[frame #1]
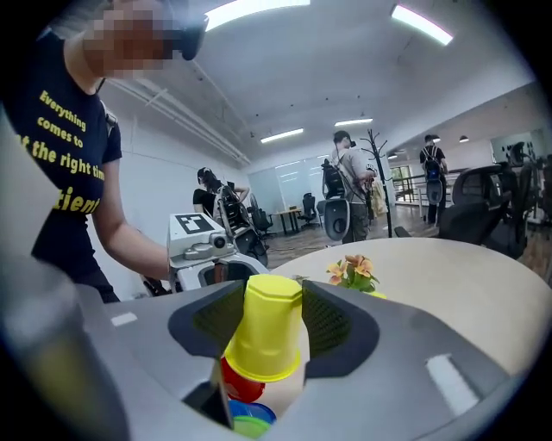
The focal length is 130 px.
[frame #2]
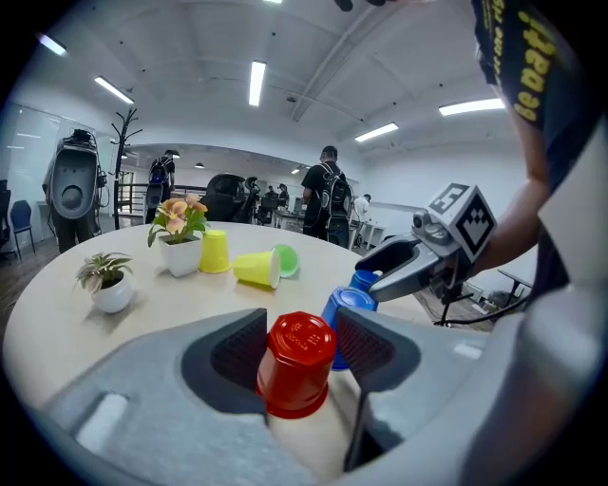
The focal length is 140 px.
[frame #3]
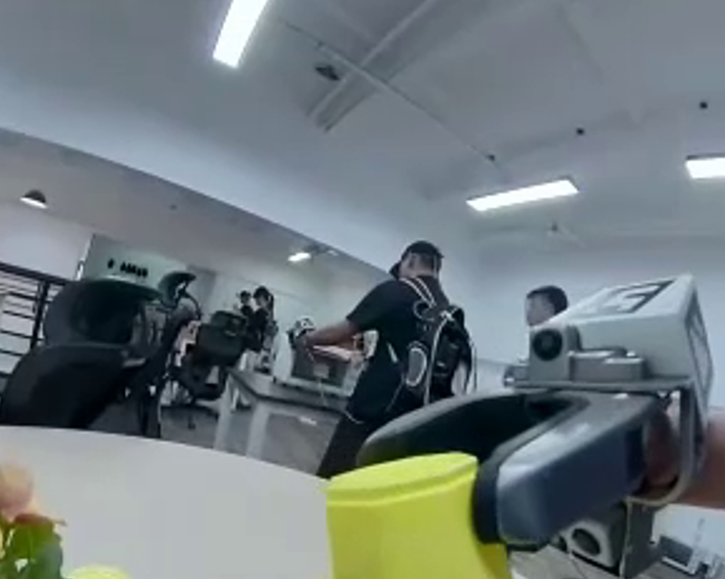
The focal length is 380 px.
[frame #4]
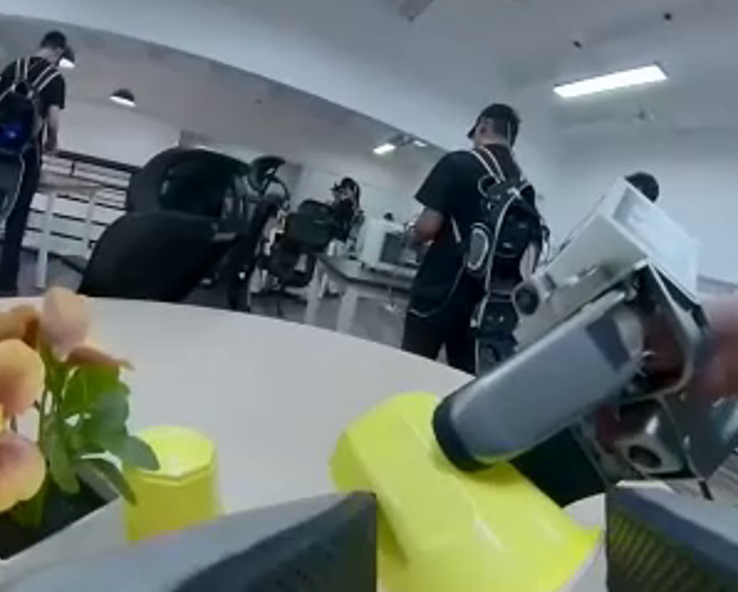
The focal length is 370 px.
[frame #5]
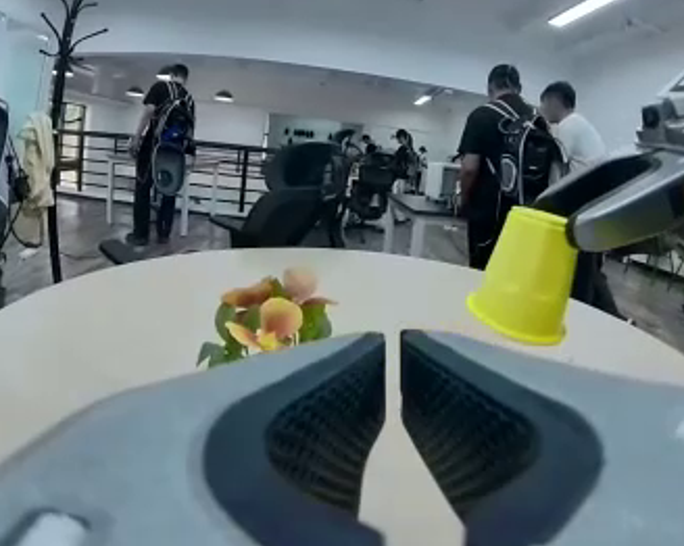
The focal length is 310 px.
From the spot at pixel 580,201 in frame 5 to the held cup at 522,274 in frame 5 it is 0.11 meters.
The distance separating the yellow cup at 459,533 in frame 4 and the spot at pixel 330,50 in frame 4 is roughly 4.37 meters.
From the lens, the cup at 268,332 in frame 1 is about 0.10 meters away.
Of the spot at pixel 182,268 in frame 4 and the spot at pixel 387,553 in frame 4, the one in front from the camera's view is the spot at pixel 387,553 in frame 4.
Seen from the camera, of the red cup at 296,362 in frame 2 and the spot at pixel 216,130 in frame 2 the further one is the spot at pixel 216,130 in frame 2.
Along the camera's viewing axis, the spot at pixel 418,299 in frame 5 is 0.60 meters out.
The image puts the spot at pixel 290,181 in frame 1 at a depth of 4.32 meters.
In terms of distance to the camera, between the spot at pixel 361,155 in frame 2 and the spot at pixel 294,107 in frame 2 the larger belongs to the spot at pixel 361,155 in frame 2.
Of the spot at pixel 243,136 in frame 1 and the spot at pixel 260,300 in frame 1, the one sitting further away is the spot at pixel 243,136 in frame 1.
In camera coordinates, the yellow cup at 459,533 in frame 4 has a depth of 0.08 meters.
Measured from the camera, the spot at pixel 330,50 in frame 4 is 3.60 meters away.
